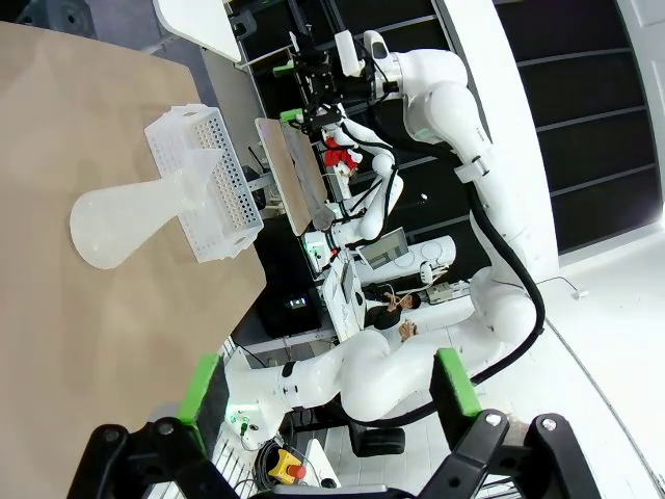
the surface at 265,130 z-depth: 178 cm.
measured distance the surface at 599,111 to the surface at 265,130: 469 cm.
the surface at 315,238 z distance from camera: 194 cm.
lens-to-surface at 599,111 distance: 390 cm.
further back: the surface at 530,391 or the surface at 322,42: The surface at 322,42.
